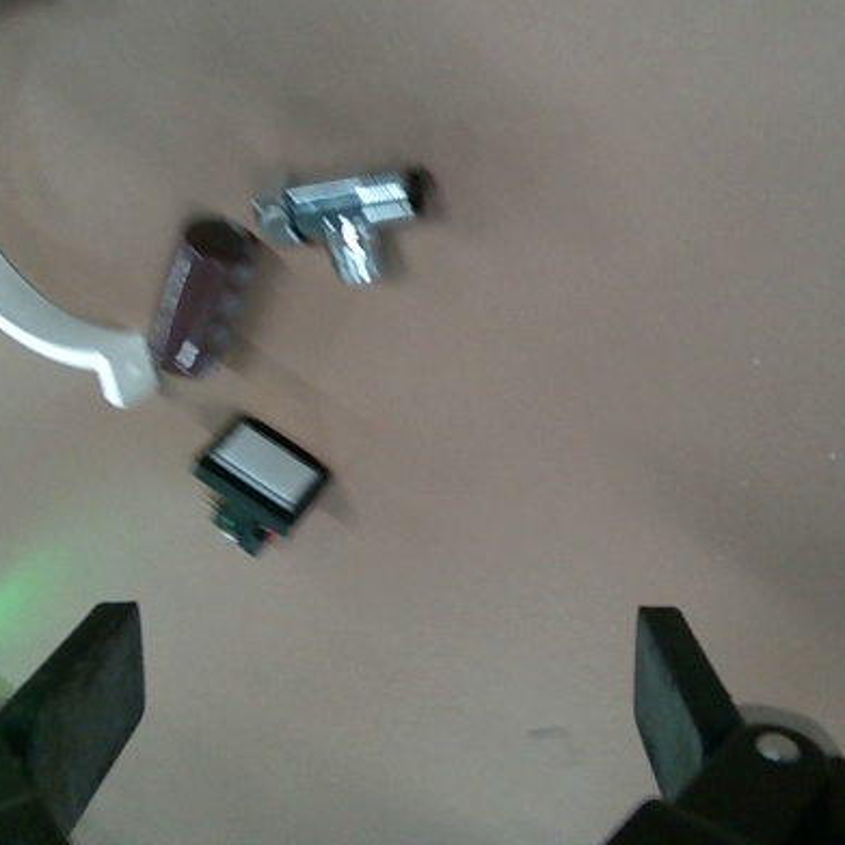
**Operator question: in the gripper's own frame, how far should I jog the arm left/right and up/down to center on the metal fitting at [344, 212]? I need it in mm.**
23 mm left, 93 mm up

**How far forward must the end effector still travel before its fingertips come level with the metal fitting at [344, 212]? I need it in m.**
about 0.130 m

